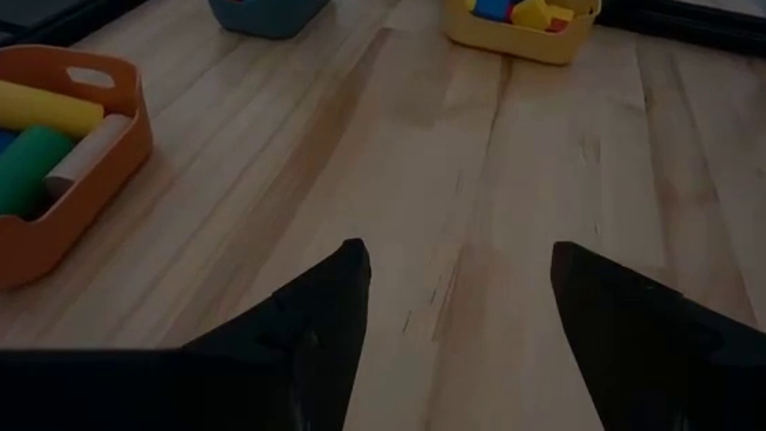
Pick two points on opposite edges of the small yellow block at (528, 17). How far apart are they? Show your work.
Real size ≈ 3.3 cm
Edge pixels: (518, 24), (548, 7)
Size in the image = √((548 − 518)² + (24 − 7)²) = 34 px
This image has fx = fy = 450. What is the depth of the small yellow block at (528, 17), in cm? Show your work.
Distance from the camera = focal length × real size ÷ size in the image = 450 × 3.3 ÷ 34 = 43.7 cm
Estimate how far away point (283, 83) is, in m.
0.390
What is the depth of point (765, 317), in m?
0.270
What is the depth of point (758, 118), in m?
0.426
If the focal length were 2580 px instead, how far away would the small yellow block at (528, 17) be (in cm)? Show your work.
Distance from the camera = focal length × real size ÷ size in the image = 2580 × 3.3 ÷ 34 = 250.4 cm
